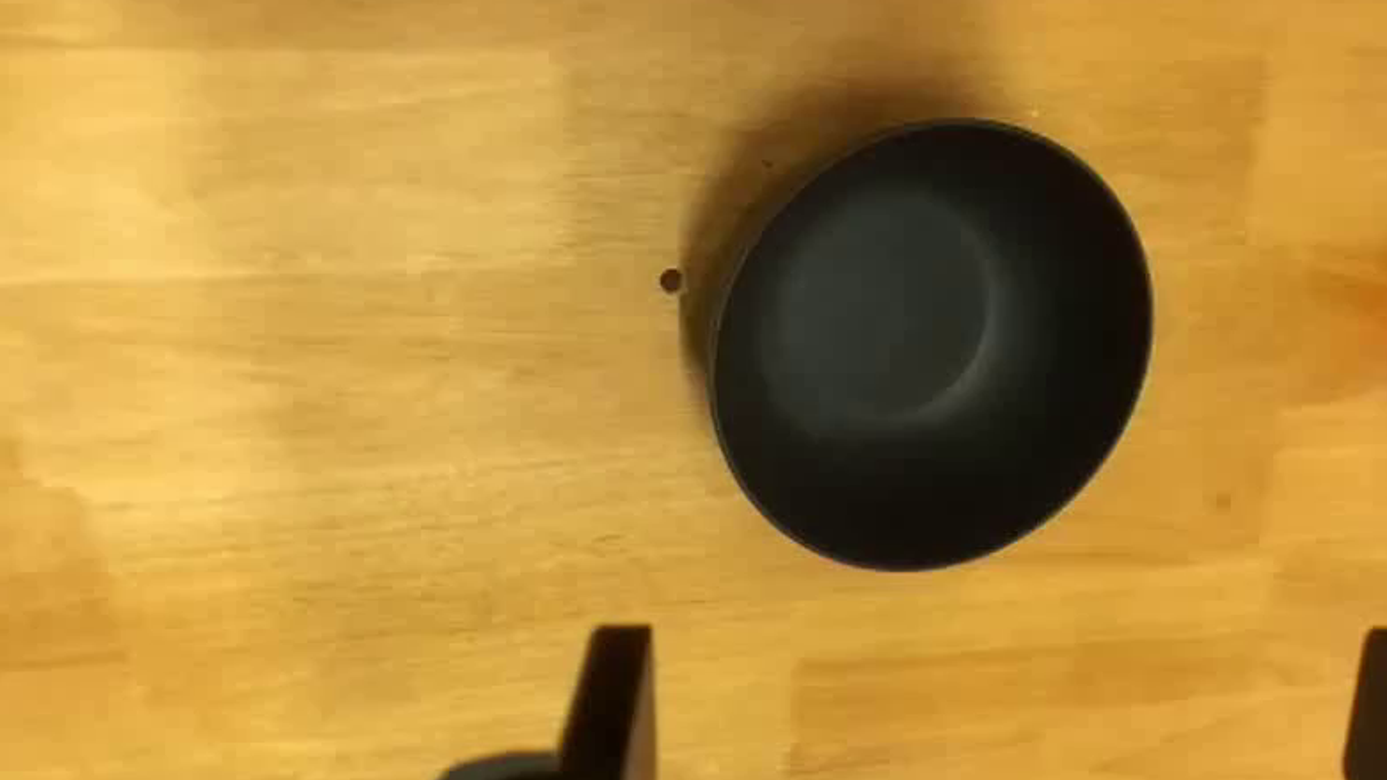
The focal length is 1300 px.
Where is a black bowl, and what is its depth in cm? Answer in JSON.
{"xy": [904, 354], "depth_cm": 54.4}
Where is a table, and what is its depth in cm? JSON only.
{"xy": [160, 636], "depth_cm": 53.0}
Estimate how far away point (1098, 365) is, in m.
0.52
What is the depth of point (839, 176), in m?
0.49
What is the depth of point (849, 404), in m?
0.55
